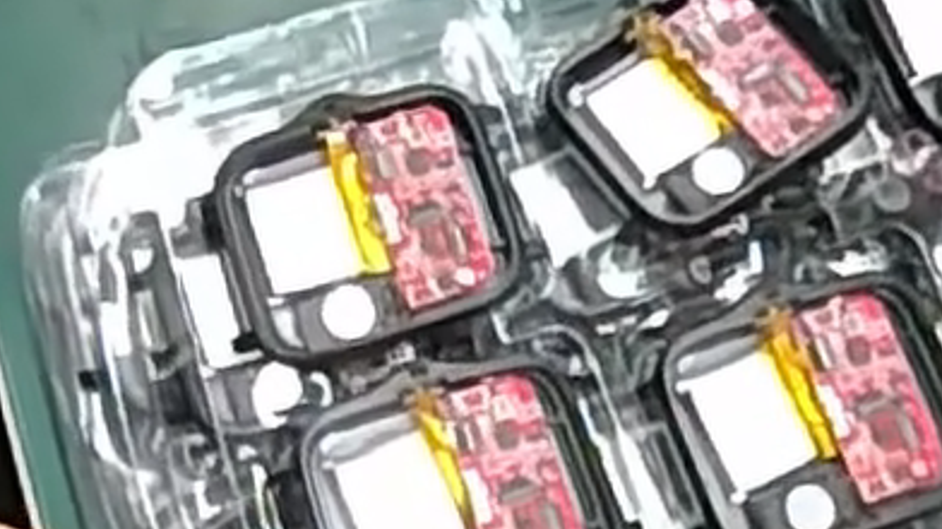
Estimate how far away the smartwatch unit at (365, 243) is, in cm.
25.5
